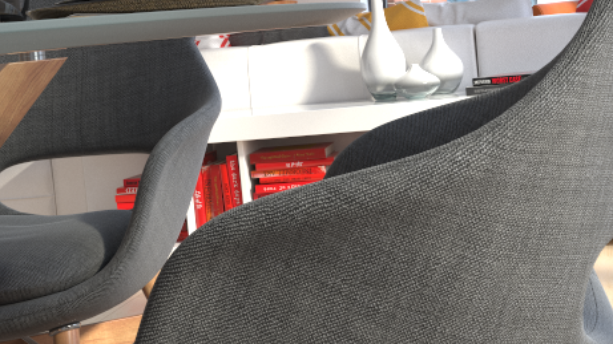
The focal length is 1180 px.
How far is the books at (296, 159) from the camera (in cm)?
403.2
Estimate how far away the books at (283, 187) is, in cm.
403.9
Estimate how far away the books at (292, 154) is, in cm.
404.5
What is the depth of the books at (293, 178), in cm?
403.2
